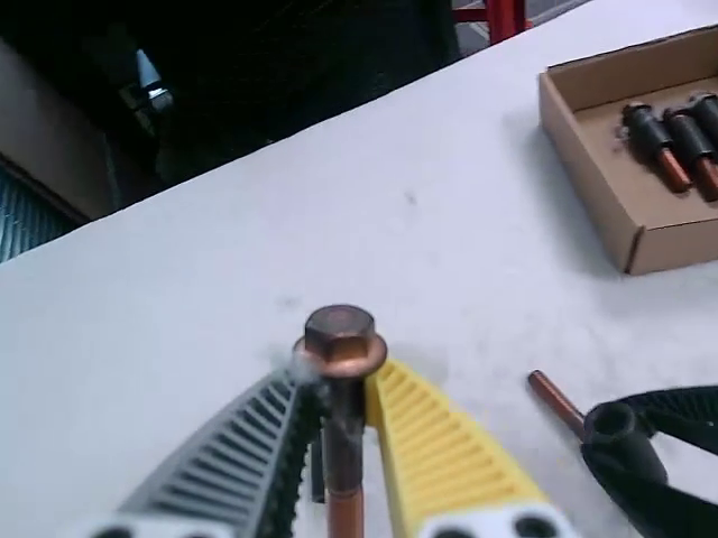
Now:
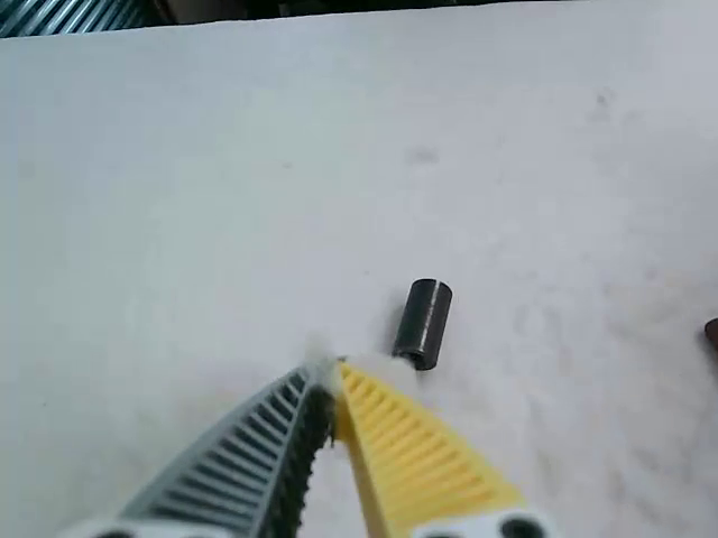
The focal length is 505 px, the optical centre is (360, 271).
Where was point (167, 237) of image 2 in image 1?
[104, 471]
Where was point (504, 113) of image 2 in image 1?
[340, 239]
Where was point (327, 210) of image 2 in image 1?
[226, 390]
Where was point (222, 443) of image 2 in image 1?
on the gripper
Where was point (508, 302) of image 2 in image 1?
hidden
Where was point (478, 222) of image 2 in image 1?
hidden
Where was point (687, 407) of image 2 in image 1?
[529, 457]
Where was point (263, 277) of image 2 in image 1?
hidden
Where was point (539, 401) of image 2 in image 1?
hidden
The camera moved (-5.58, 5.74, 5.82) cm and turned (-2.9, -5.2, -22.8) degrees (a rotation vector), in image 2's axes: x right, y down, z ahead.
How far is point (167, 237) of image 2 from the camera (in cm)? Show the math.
Match in image 1: (104, 471)
Lens distortion: small
Corrected for the turn = (104, 471) rotated by (2.9, 5.2, 22.8) degrees = (113, 336)
Shift in y = 336 - 237 = 99 px
Pixels from centre = 336 - 271 = 65 px
Depth = (focal length * move down - pixels from centre * move ahead) / shift = (505 * 5.74 - 65 * 5.82) / 99 = (2898.7 - 378.3) / 99 = 2520.4 / 99 = 25.5 cm
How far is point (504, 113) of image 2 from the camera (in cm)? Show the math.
Match in image 1: (340, 239)
Lens distortion: small
Corrected for the turn = (340, 239) rotated by (2.9, 5.2, 22.8) degrees = (404, 218)
Shift in y = 218 - 113 = 105 px
Pixels from centre = 218 - 271 = -53 px
Depth = (focal length * move down - pixels from centre * move ahead) / shift = (505 * 5.74 - (-53) * 5.82) / 105 = (2898.7 - (-308.46)) / 105 = 3207.16 / 105 = 30.5 cm
